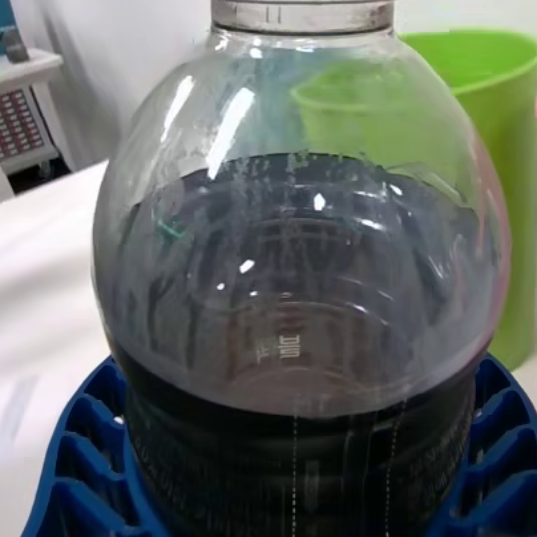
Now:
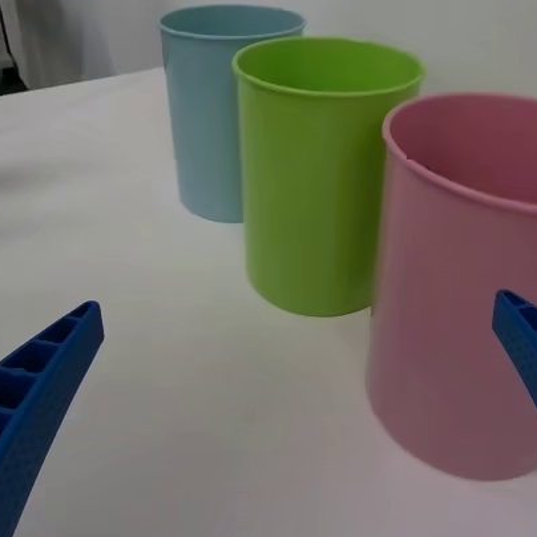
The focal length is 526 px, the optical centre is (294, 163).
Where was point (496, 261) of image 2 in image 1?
out of view
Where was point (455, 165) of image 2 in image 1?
out of view
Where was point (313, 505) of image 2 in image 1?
out of view
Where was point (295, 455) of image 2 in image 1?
out of view
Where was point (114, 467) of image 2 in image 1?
out of view
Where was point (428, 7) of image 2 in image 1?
out of view
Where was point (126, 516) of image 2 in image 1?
out of view
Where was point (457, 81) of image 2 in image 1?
out of view
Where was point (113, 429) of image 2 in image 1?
out of view
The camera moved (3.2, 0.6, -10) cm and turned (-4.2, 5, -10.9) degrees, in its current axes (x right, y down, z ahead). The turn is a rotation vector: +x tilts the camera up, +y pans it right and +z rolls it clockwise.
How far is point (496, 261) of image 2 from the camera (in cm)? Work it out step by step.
Match in image 1: out of view, so can't triangulate
Estimated depth: about 26.7 cm
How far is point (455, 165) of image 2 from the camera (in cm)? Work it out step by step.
Match in image 1: out of view, so can't triangulate
Estimated depth: about 40.7 cm
